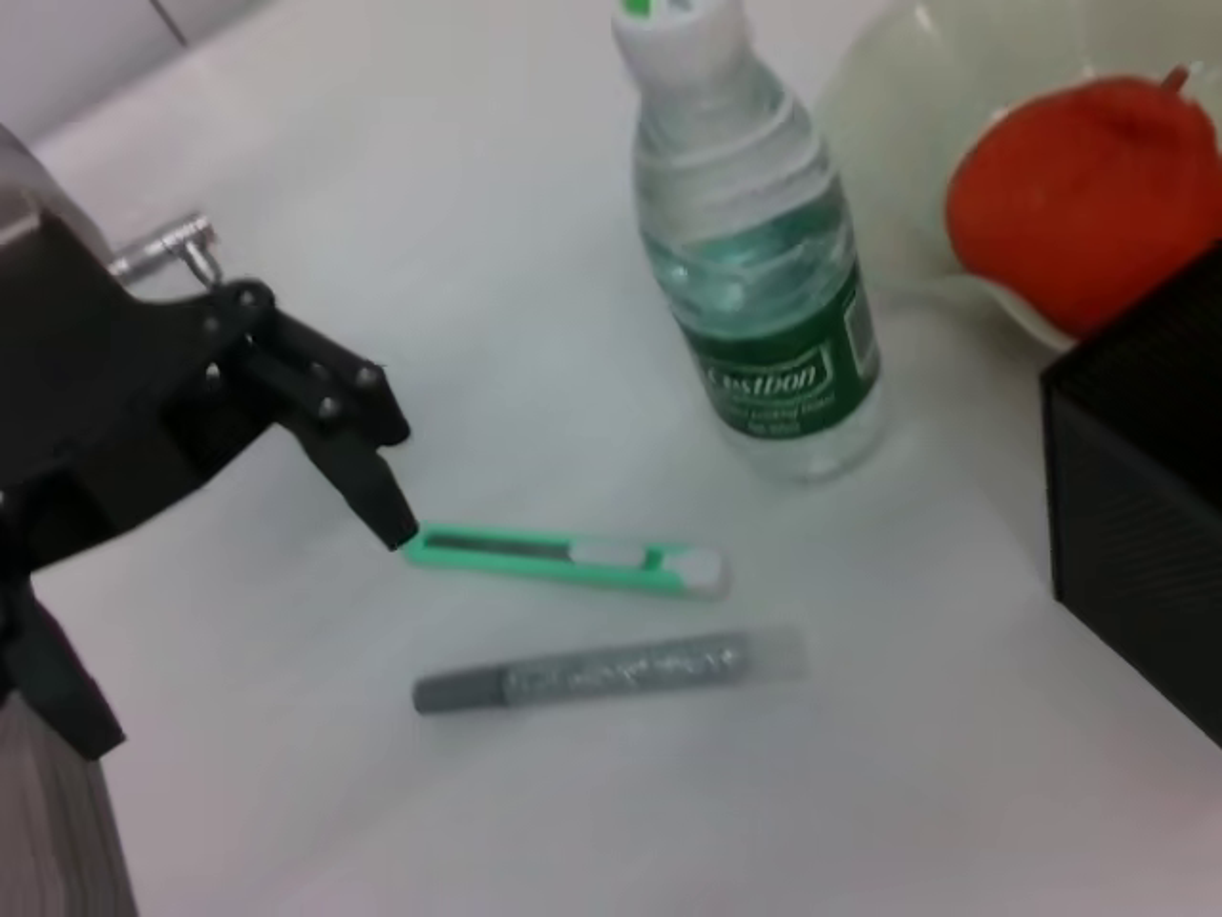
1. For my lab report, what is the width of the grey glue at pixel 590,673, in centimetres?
about 1.6 centimetres
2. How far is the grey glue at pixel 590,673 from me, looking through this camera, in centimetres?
about 36.8 centimetres
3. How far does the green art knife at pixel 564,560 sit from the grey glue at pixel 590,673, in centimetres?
about 4.7 centimetres
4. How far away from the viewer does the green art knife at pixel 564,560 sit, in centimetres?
about 40.1 centimetres
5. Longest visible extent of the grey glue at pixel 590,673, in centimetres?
about 12.9 centimetres
